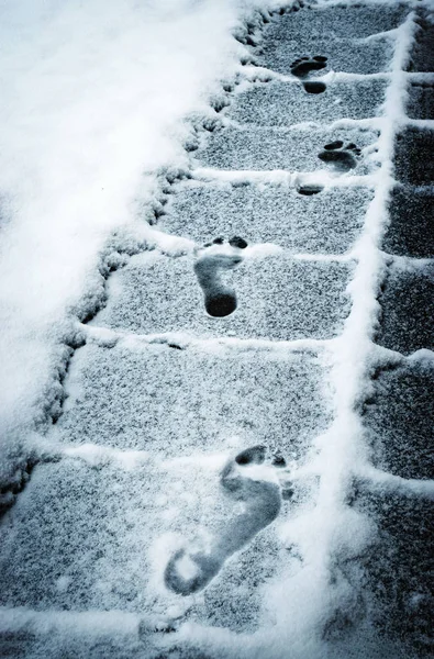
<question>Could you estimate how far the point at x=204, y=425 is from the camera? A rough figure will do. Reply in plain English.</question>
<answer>The point at x=204, y=425 sits about 127 cm away.</answer>
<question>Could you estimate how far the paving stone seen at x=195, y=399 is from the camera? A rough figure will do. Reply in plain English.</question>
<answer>The paving stone seen at x=195, y=399 sits about 131 cm away.</answer>
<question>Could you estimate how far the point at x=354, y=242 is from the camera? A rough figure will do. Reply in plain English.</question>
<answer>The point at x=354, y=242 sits about 153 cm away.</answer>
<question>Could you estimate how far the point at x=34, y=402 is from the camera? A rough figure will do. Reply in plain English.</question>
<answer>The point at x=34, y=402 sits about 130 cm away.</answer>
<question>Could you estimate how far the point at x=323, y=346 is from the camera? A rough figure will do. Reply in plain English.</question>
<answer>The point at x=323, y=346 sits about 136 cm away.</answer>
